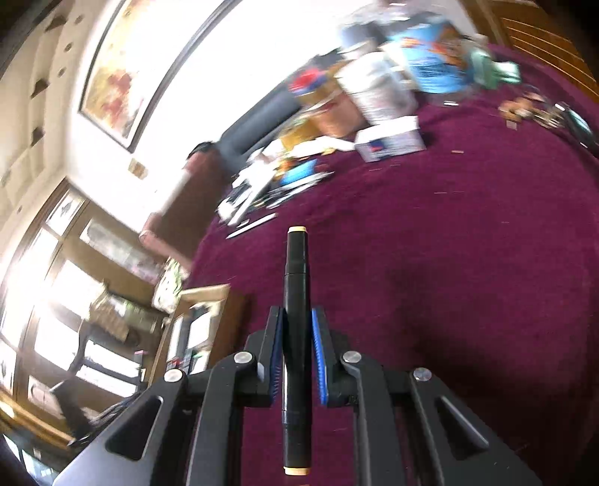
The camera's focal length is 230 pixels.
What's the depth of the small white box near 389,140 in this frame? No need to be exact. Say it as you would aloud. twenty-four centimetres
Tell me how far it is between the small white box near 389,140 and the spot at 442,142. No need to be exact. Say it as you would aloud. seven centimetres
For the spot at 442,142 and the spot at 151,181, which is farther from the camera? the spot at 151,181
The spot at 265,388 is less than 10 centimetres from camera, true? yes
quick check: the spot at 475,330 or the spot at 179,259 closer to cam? the spot at 475,330
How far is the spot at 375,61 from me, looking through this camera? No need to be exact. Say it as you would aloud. twenty-three centimetres
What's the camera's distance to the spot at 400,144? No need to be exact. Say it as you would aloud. twenty-four centimetres
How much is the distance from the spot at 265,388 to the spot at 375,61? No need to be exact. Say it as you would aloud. thirty-eight centimetres
